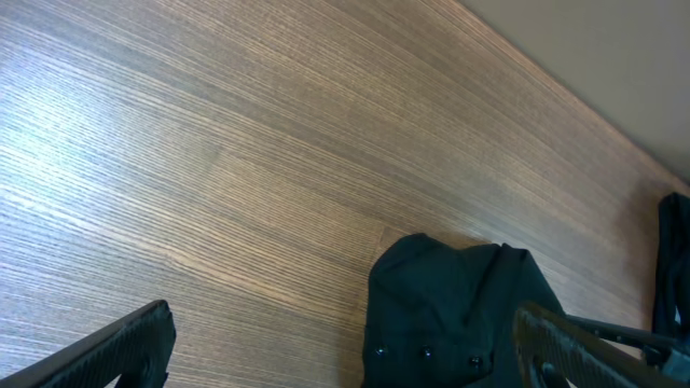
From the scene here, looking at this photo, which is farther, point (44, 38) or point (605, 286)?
point (605, 286)

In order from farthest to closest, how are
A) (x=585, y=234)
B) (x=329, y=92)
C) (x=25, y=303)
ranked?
(x=585, y=234), (x=329, y=92), (x=25, y=303)

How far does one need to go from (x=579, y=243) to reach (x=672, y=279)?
6.99 inches

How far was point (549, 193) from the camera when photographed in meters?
0.44

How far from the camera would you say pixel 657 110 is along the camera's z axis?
0.45m

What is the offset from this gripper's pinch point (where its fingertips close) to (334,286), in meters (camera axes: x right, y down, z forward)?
(-0.009, 0.048, 0.216)

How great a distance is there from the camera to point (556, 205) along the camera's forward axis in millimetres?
441

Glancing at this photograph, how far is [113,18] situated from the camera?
0.867 feet

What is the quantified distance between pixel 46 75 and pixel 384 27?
29.3 centimetres

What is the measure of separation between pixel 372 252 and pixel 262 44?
0.21 metres

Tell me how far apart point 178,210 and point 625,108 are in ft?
1.85

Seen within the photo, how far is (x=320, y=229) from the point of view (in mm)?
312

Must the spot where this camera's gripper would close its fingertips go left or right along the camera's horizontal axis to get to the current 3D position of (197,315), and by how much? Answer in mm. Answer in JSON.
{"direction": "left", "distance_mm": 112}

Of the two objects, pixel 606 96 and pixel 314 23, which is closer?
pixel 314 23

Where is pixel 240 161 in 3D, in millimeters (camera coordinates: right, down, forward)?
(-87, -28, 291)

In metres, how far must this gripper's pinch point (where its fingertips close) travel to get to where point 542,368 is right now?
0.05

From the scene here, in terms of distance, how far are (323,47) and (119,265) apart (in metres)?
0.25

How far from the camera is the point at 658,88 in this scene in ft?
1.39

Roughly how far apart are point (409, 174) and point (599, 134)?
0.34 metres

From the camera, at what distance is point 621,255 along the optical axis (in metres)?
0.48

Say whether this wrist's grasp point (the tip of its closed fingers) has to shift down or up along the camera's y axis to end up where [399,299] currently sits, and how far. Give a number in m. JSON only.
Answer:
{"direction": "down", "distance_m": 0.054}

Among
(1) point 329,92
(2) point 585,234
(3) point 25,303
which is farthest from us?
(2) point 585,234

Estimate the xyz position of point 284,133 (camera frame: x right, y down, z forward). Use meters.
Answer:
(-0.054, -0.054, 0.308)

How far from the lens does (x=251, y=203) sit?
290 millimetres

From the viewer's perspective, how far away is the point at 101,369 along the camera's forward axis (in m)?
0.07

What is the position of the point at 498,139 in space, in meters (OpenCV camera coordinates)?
(0.181, -0.065, 0.412)

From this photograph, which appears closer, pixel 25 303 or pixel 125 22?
pixel 25 303
